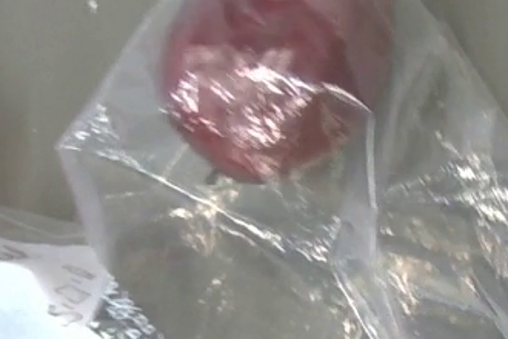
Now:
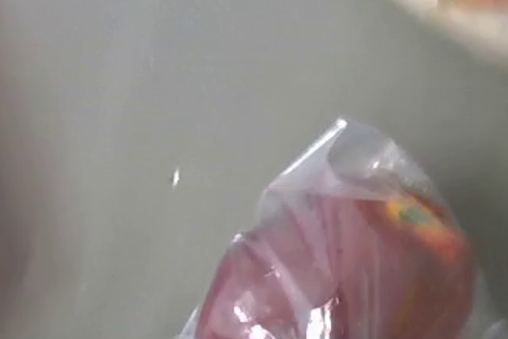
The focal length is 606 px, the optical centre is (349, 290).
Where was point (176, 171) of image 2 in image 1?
[90, 0]
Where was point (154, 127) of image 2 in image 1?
out of view
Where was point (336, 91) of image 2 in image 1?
out of view
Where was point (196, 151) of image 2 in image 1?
out of view
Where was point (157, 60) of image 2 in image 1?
out of view
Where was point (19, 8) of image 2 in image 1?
out of view
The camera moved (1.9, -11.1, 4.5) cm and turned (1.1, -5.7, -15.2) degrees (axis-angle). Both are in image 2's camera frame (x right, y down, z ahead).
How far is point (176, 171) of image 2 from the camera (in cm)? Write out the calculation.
Match in image 1: (90, 0)
Lens distortion: small
With the camera's turn undone = (90, 0) rotated by (-1.1, 5.7, 15.2) degrees = (239, -25)
Shift in y = -25 − 171 = -196 px
Pixels from centre = -25 − 290 = -315 px
Depth = (focal length × move down − pixels from centre × move ahead) ÷ shift = (606 × (-11.1) − (-315) × 4.5) ÷ (-196) = (-6726.6 − (-1417.5)) ÷ (-196) = -5309.1 ÷ (-196) = 27.1 cm
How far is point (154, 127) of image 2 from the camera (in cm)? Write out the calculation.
Match in image 1: out of view, so can't triangulate
Depth ≈ 27.1 cm
